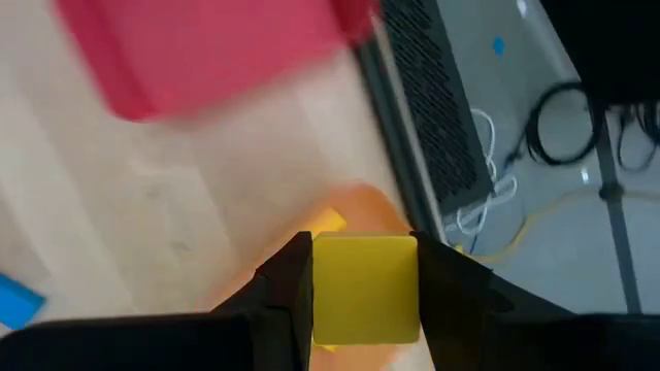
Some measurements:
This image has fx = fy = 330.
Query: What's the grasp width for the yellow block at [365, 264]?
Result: To grasp the yellow block at [365, 264], the gripper must open about 2.8 centimetres.
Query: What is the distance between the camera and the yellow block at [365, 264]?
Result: Along the camera's viewing axis, the yellow block at [365, 264] is 9.0 centimetres out.
